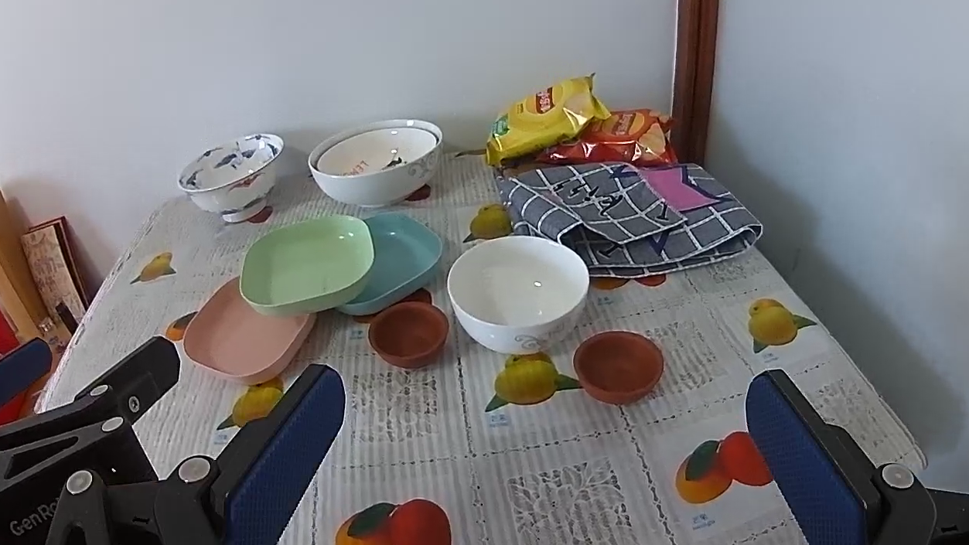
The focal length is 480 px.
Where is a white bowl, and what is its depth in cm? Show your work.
Position in the image: (516, 292)
Edges: (449, 294), (586, 294)
Apparent size = 586 - 449 = 137 px
Actual size ≈ 11.8 cm
Distance from the camera = focal length * actual size / apparent size = 480 * 11.8 / 137 = 41.3 cm
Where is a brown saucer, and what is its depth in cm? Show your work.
Position in the image: (619, 369)
Edges: (574, 367), (663, 367)
Apparent size = 663 - 574 = 89 px
Actual size ≈ 7.1 cm
Distance from the camera = focal length * actual size / apparent size = 480 * 7.1 / 89 = 38.3 cm
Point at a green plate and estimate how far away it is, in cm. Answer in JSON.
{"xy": [314, 263], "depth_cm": 46.5}
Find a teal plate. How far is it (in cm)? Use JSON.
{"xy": [404, 246], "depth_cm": 53.8}
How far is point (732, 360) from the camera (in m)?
0.399
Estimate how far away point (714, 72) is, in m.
0.763
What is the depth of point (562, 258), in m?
0.444
